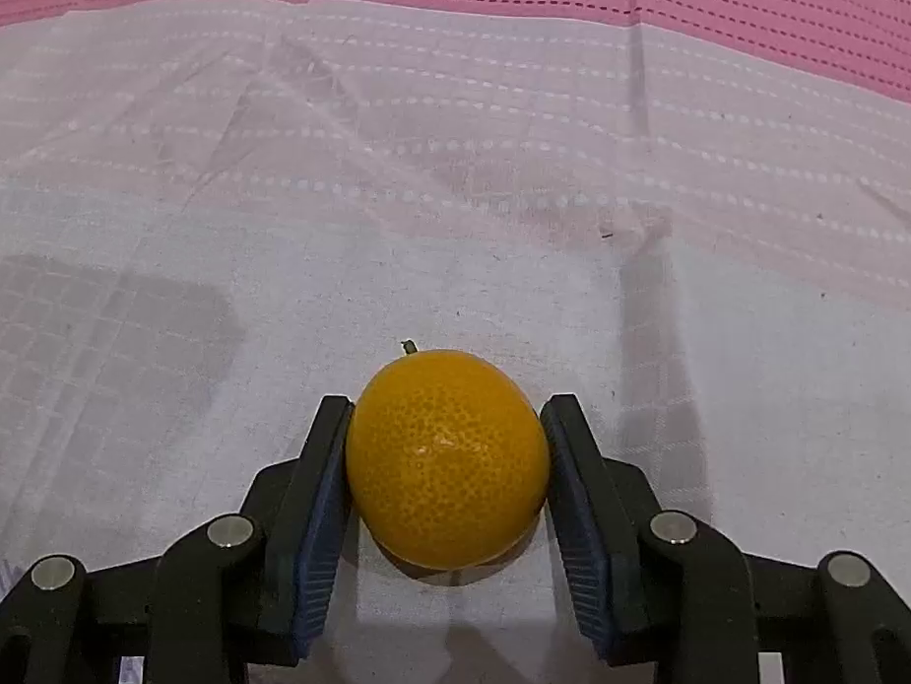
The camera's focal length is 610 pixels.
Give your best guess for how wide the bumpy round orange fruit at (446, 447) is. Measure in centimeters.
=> Approx. 3.4 cm.
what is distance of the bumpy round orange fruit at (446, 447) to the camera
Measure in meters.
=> Approx. 0.092 m.
